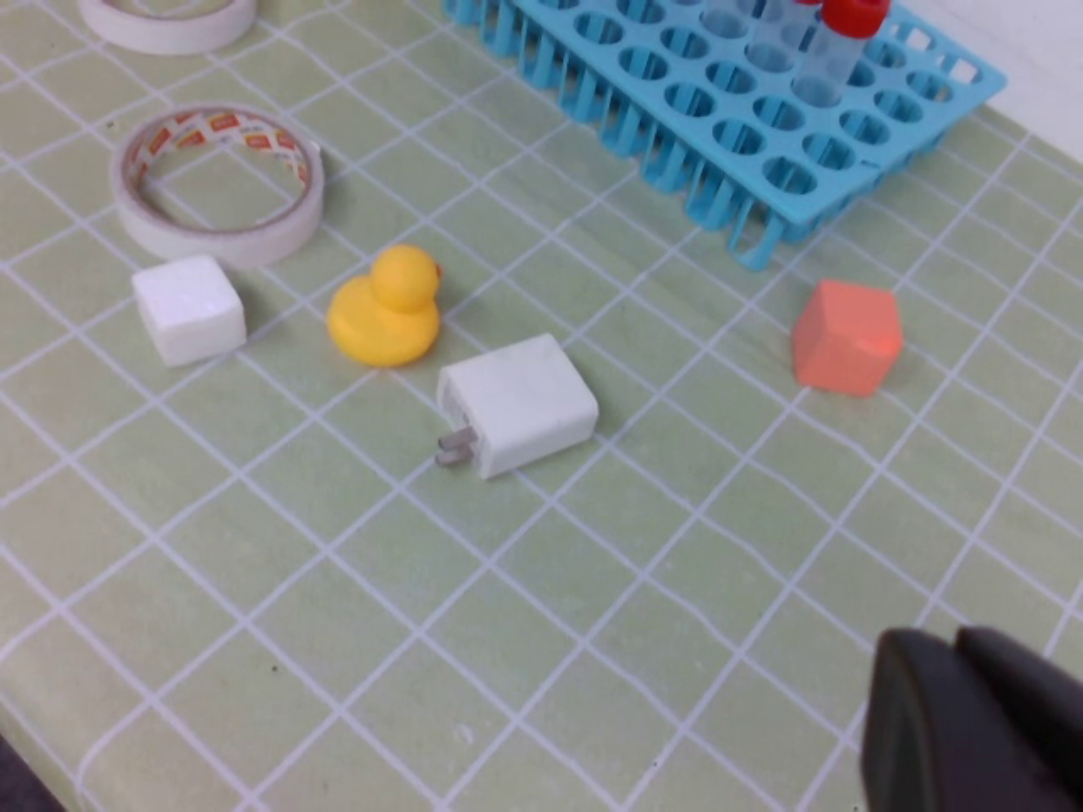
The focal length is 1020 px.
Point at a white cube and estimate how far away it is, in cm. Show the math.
Position in the image: (188, 307)
Edge pixels: (177, 262), (204, 358)
Apparent span = √((204 - 177)² + (358 - 262)²) = 100 px
True span ≈ 4.1 cm
Distance = focal length × true span / apparent span = 1020 × 4.1 / 100 = 41.8 cm
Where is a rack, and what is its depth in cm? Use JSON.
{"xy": [677, 100], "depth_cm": 53.1}
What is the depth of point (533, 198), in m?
0.528
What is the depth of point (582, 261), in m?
0.510
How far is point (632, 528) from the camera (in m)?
0.428
